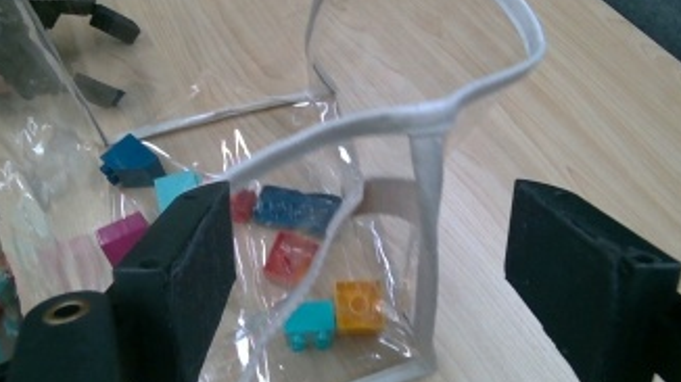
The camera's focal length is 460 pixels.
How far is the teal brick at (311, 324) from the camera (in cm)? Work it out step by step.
True span ~ 3.1 cm
Endpoints: (284, 327), (334, 323)
Span in the image = sqrt((334 - 284)**2 + (327 - 323)**2) = 50 px
Depth = focal length * true span / span in the image = 460 * 3.1 / 50 = 28.5 cm
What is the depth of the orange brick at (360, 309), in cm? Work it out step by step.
True span ~ 3.4 cm
Endpoints: (360, 280), (360, 335)
Span in the image = 335 - 280 = 55 px
Depth = focal length * true span / span in the image = 460 * 3.4 / 55 = 28.4 cm
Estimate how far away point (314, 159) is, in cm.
37.5
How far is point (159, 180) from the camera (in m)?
0.332
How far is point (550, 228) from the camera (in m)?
0.084
